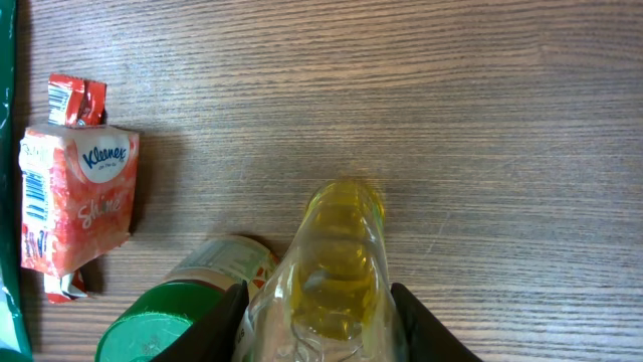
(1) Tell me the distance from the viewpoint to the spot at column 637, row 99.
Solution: 16.2 centimeters.
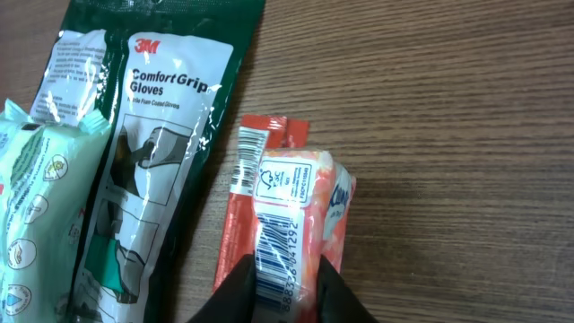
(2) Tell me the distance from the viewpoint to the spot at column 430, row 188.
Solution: 12.0 centimeters.
